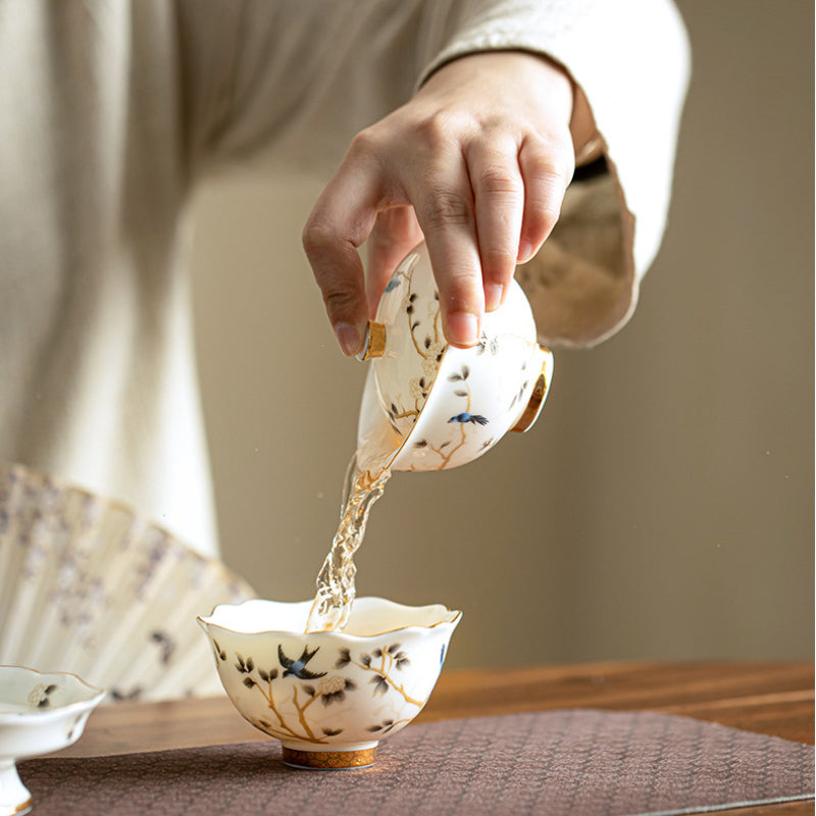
A gripper closing on the white porcelain teacup at pixel <328, 673> needs an opening of about 7.8 cm.
Based on the photo, the length of the scalloped cup rim at pixel <337, 634> is estimated at 9.8 cm.
The object referred to as the teacup foot ring at pixel <329, 759> is roughly 3.3 cm long.
Taking depth into account, the white porcelain teacup at pixel <328, 673> and the scalloped cup rim at pixel <337, 634> are 1.4 cm apart.
The range from the camera to the white porcelain teacup at pixel <328, 673> is 57.1 cm.
